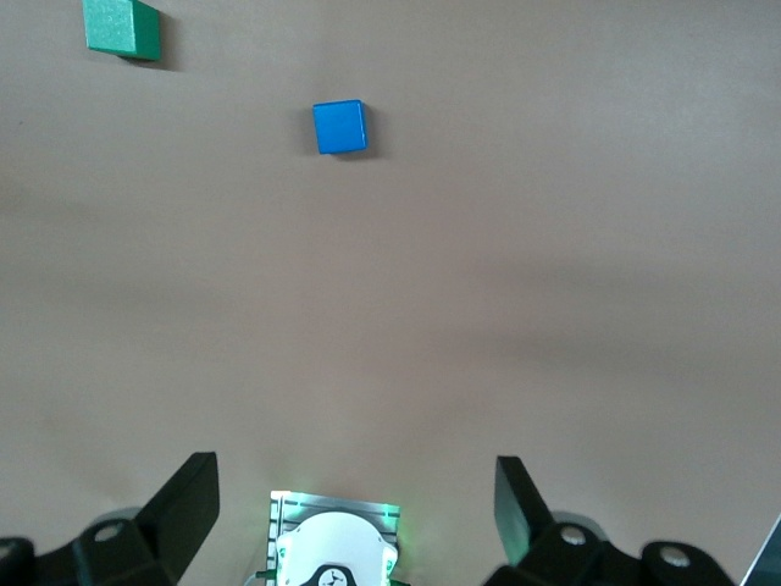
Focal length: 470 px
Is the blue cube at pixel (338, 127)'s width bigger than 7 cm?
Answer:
No.
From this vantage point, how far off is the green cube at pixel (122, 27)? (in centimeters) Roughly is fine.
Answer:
That's 45 cm.
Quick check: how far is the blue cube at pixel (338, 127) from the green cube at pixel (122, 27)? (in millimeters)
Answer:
Around 227 mm, point to point.
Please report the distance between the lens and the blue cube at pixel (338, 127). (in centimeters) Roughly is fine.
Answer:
Maybe 49 cm.
